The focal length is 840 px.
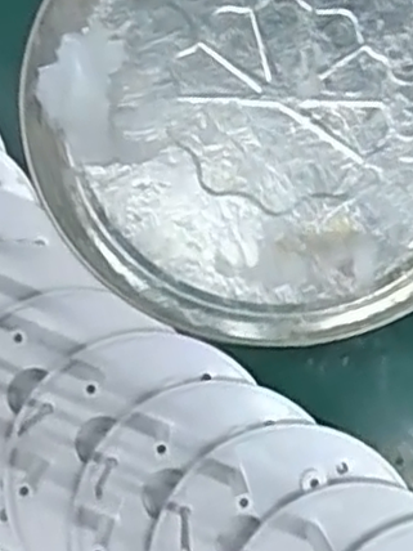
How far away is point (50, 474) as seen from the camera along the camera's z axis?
0.659ft

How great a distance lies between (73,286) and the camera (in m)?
0.207

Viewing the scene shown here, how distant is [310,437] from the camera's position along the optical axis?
0.641 ft

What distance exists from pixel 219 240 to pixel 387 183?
0.150 ft

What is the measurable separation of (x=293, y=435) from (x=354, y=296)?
0.122 feet

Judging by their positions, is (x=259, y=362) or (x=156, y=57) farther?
(x=156, y=57)

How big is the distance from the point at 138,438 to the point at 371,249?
72 mm

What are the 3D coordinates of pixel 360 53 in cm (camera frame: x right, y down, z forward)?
(4.1, -5.9, 21.6)

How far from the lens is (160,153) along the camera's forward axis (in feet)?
0.721

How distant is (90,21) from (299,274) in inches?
3.46

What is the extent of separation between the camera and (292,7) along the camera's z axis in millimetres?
220

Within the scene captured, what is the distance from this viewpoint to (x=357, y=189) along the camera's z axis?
0.212 m

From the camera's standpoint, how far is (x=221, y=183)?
8.55 inches

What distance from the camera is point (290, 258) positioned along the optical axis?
211 millimetres

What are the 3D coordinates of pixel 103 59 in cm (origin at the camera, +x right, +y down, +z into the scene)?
(-2.7, -5.6, 21.6)

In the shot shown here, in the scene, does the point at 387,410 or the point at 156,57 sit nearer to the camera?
the point at 387,410

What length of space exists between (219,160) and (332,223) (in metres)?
0.034

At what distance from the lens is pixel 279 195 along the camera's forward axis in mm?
214

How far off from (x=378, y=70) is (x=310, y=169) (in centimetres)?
3.3

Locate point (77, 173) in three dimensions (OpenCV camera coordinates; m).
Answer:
(-0.033, -0.027, 0.219)

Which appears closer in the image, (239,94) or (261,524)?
(261,524)
